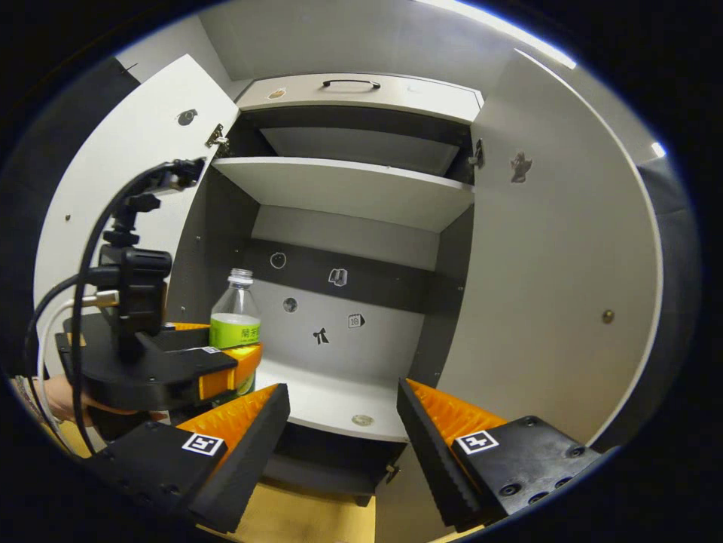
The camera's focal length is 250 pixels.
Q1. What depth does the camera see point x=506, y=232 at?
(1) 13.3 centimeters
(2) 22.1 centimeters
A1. 2

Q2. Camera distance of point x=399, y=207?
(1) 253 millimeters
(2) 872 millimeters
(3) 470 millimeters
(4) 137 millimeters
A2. 3

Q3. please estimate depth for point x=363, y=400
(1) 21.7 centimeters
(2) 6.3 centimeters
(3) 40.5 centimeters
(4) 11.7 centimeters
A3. 3

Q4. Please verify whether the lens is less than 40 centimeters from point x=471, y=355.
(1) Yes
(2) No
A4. 1

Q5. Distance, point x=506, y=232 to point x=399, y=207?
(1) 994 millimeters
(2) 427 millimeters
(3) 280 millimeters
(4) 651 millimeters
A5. 3

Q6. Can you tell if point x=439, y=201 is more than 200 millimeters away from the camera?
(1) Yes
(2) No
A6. 1

